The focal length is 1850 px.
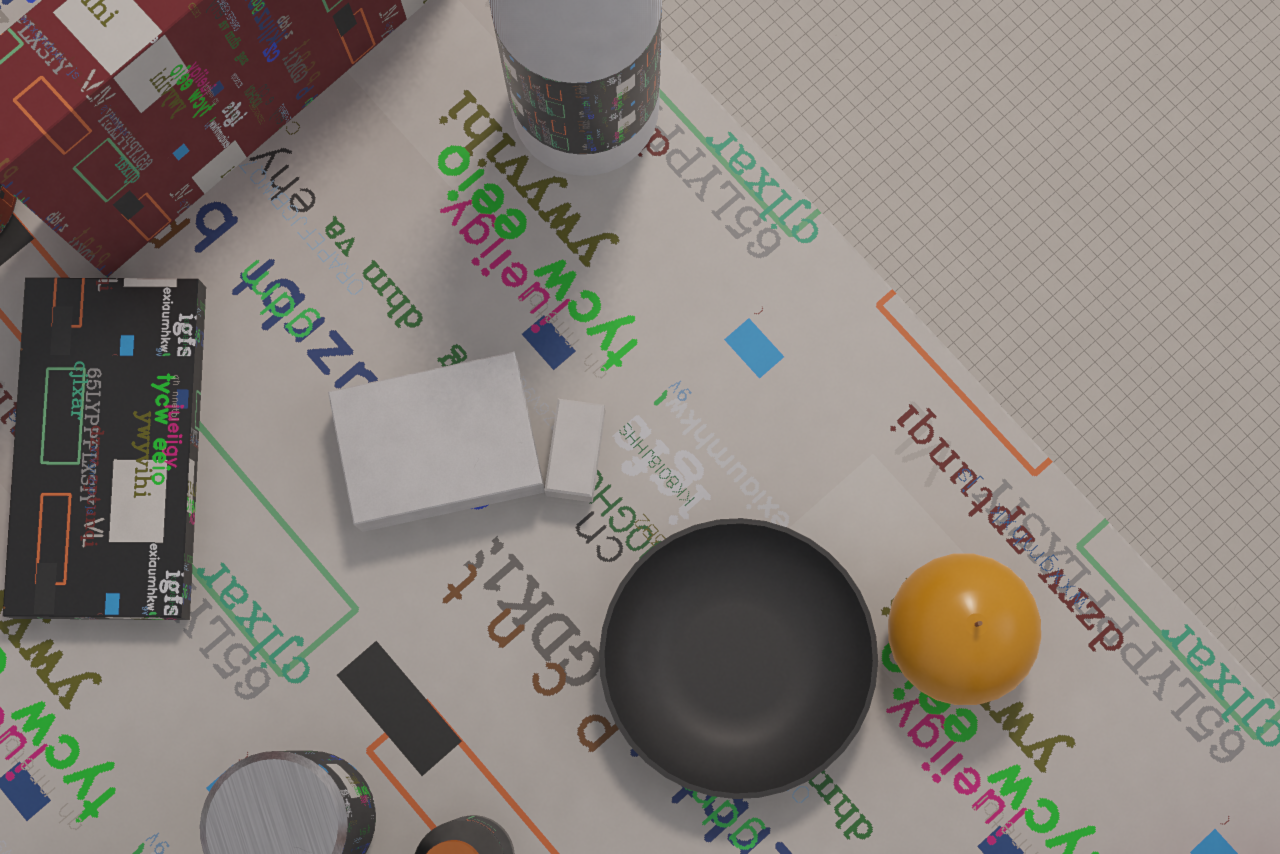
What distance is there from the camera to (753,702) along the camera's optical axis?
3.407 feet

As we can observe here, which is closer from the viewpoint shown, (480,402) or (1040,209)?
(480,402)

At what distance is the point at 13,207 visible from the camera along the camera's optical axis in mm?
1086

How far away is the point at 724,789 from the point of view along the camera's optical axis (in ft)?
3.294

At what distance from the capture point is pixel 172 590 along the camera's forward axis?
103.2cm

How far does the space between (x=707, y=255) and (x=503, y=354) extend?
0.139 m

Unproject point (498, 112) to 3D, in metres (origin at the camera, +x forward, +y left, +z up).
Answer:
(1.102, 0.084, 0.187)

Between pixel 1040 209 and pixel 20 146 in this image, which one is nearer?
pixel 20 146

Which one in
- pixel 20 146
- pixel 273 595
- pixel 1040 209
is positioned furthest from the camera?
pixel 1040 209

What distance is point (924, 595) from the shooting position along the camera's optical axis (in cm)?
98.8

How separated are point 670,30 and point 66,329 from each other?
99.1 centimetres

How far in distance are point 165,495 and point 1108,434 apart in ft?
3.551

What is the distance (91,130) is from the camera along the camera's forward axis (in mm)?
929

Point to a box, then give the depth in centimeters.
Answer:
[105, 449], 104.6 centimeters

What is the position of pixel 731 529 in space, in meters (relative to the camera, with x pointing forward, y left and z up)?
(1.031, -0.051, -0.057)

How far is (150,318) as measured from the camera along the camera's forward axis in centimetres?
105.9

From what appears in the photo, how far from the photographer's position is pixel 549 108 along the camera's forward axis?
0.988m

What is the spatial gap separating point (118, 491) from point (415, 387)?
178 millimetres
